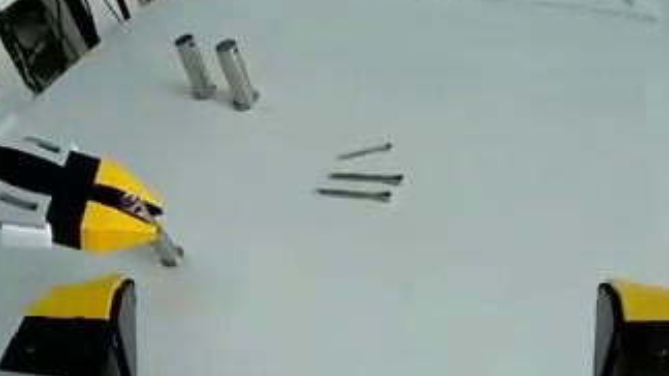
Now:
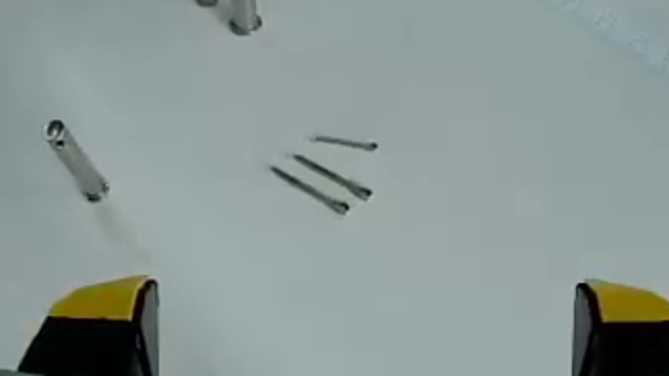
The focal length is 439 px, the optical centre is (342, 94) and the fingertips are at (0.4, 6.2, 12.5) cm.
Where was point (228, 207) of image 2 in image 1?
[294, 230]
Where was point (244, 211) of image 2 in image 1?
[309, 228]
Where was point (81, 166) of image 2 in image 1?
[161, 236]
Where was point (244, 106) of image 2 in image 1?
[273, 156]
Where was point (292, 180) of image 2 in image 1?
[337, 193]
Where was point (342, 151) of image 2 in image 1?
[367, 158]
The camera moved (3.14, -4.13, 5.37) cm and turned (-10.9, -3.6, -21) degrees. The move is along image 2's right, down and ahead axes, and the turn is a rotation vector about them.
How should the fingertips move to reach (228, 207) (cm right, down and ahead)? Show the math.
Same point in image 1: (294, 230)
Lens distortion: small
With the camera's turn undone = (294, 230) rotated by (10.9, 3.6, 21) degrees = (294, 124)
Disparity in y = 124 − 207 = -83 px
Pixels from centre = 124 − 94 = 30 px
Depth = (focal length × move down − pixels from centre × move ahead) / disparity = (439 × (-4.13) − 30 × 5.37) / (-83) = (-1813.07 − 161.1) / (-83) = -1974.17 / (-83) = 23.8 cm
Right of the camera ≈ -6.5 cm
Down from the camera ≈ 6.4 cm
Offset = (right, down, depth) − fingertips = (-6.5, 6.4, 23.8) − (0.4, 6.2, 12.5) = (-6.9, 0.2, 11.3) cm
Between the fingers? no
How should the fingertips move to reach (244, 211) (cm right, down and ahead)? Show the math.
Same point in image 1: (309, 228)
Lens distortion: small
With the camera's turn undone = (309, 228) rotated by (10.9, 3.6, 21) degrees = (308, 127)
Disparity in y = 127 − 211 = -84 px
Pixels from centre = 127 − 94 = 33 px
Depth = (focal length × move down − pixels from centre × move ahead) / disparity = (439 × (-4.13) − 33 × 5.37) / (-84) = (-1813.07 − 177.21) / (-84) = -1990.28 / (-84) = 23.7 cm
Right of the camera ≈ -5.5 cm
Down from the camera ≈ 6.6 cm
Offset = (right, down, depth) − fingertips = (-5.5, 6.6, 23.7) − (0.4, 6.2, 12.5) = (-5.9, 0.4, 11.2) cm
Between the fingers? no
